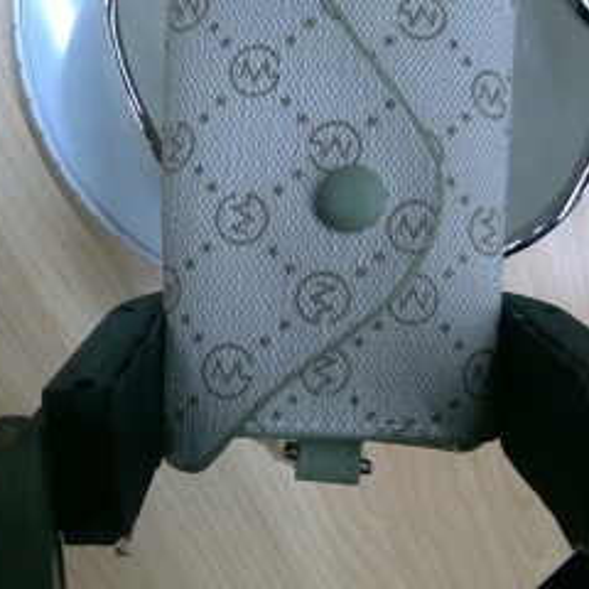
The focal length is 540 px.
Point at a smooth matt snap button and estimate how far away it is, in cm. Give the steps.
Pixel: (352, 197)
Opposite edges: (315, 198), (386, 198)
Size in pixels = 386 - 315 = 71 px
Actual size: about 1.1 cm
Distance from the camera = focal length * actual size / size in pixels = 540 * 1.1 / 71 = 8.4 cm
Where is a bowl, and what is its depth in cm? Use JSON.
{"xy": [577, 173], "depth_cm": 13.5}
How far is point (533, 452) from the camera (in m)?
0.08
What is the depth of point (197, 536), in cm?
22.3
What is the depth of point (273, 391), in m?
0.09
